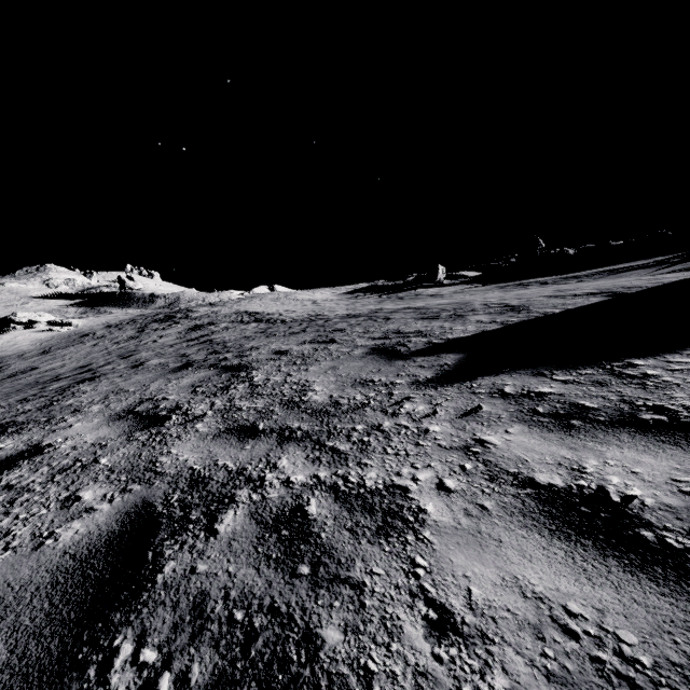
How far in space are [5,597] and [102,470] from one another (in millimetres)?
1150

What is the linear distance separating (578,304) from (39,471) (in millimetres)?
8618

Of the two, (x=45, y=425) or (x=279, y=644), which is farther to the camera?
(x=45, y=425)

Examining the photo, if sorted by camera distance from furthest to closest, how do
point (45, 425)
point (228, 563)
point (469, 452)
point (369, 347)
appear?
1. point (369, 347)
2. point (45, 425)
3. point (469, 452)
4. point (228, 563)

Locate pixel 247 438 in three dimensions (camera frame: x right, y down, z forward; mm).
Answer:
(-750, 717, 2652)

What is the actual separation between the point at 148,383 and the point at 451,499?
212 inches

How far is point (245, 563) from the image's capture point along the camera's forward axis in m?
1.37

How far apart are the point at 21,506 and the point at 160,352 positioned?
9.99m

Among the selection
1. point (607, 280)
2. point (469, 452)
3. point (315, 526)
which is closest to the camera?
point (315, 526)

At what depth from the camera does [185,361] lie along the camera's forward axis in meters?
7.55

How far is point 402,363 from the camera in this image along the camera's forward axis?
14.0ft

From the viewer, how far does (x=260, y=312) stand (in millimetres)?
26141

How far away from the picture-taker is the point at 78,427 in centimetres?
362

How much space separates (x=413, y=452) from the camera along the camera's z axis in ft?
6.75

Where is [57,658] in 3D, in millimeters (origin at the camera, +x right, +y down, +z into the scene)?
(-900, 981, 1081)

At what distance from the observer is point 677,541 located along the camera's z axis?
118cm

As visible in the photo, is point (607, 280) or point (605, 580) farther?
point (607, 280)

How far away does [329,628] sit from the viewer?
1.05 meters

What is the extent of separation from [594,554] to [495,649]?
0.52 metres

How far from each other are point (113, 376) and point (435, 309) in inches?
347

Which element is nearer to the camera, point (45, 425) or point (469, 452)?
point (469, 452)

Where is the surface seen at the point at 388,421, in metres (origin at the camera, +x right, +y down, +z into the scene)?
(0.33, 0.57, 2.58)

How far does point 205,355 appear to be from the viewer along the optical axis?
27.0ft
